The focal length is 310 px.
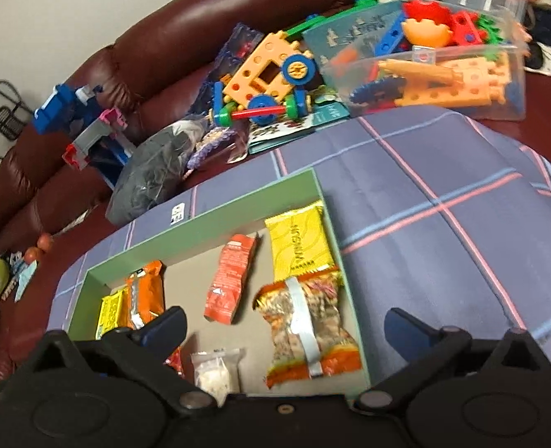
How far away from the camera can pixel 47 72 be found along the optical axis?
3.007ft

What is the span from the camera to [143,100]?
903mm

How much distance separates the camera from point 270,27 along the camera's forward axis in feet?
2.45

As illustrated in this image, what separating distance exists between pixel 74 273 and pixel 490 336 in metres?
0.72

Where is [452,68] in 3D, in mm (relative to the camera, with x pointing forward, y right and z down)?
(399, 290, -262)

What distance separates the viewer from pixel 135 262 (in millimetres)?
409

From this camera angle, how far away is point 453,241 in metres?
0.26

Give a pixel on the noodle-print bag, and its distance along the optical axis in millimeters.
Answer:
(306,326), 210 millimeters

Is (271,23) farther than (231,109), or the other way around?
(271,23)

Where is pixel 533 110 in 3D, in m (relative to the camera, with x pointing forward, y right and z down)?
(0.364, 0.443, -0.203)

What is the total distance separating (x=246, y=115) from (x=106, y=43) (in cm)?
79.9

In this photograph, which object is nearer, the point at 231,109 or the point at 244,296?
the point at 244,296

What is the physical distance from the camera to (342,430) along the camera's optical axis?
0.151ft

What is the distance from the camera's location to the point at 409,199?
0.31m

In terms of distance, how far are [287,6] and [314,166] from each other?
594 mm

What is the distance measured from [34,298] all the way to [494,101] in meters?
1.33

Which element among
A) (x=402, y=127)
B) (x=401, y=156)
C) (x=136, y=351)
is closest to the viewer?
(x=136, y=351)

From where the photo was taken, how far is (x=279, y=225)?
33.7 centimetres
